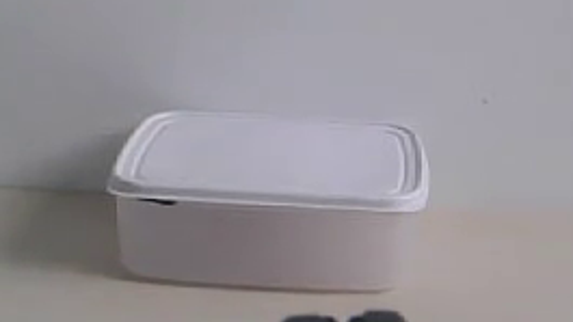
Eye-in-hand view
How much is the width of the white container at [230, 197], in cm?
17.6 cm.

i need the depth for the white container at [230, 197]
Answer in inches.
23.7 in.

